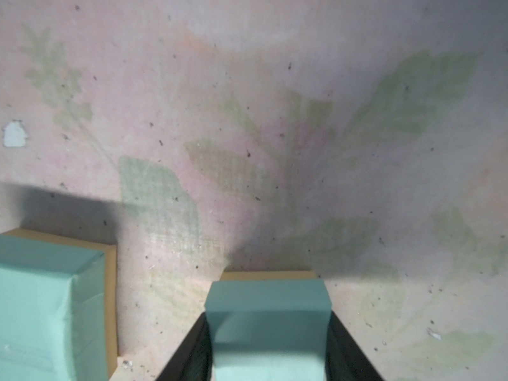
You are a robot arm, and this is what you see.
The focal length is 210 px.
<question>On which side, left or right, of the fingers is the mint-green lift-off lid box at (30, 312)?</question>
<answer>The answer is left.</answer>
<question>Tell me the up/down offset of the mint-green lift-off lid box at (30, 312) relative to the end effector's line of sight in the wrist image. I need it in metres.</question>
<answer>Should be 0.012 m up.</answer>
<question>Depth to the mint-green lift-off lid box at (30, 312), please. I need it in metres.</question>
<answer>Somewhere near 0.084 m.</answer>
